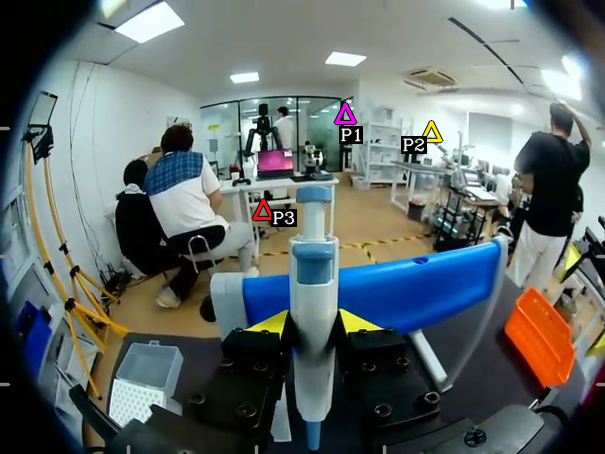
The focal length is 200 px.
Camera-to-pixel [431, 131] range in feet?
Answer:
13.2
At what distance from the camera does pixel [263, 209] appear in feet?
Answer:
10.1
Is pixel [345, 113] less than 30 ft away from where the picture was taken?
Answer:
yes
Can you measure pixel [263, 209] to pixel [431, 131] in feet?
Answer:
15.1
